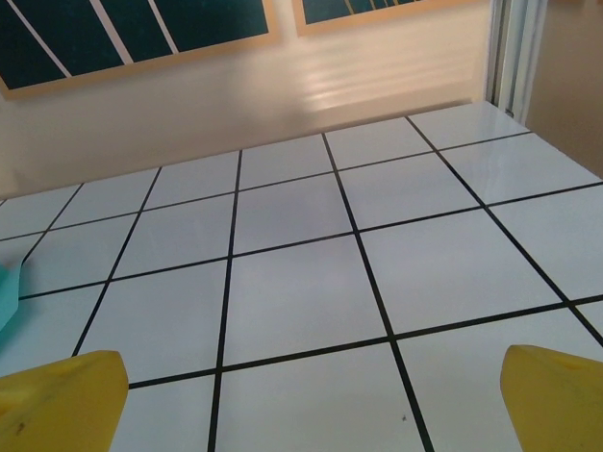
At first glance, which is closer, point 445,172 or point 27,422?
point 27,422

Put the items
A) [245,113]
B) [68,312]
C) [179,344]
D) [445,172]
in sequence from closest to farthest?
[179,344] → [68,312] → [445,172] → [245,113]

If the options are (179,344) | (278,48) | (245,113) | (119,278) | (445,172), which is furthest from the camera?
(245,113)

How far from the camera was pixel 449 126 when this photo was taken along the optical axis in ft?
1.338

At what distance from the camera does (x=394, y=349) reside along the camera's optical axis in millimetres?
207

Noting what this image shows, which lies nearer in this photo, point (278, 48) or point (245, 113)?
point (278, 48)

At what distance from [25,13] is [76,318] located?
339mm

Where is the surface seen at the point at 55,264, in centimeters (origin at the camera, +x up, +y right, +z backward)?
(-3.4, -21.7, -33.3)

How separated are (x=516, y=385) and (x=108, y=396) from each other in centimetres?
9.5

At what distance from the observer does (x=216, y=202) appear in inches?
14.53

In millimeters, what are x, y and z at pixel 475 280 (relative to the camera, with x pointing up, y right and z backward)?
(-34, 108, -235)

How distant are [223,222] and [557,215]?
0.856ft

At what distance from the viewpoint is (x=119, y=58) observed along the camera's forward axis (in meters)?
0.426

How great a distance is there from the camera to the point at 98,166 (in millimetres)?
490

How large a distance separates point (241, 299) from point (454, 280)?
0.139 metres

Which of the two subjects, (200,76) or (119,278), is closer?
(119,278)

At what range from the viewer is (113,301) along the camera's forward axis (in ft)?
0.918

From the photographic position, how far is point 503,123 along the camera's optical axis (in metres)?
0.392

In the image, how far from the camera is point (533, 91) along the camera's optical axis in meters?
0.432

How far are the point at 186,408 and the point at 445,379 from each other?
136 millimetres

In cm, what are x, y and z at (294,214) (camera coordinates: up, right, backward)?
(0.9, -0.6, -32.7)

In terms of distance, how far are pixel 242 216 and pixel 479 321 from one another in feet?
0.686

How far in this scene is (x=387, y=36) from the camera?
436 millimetres
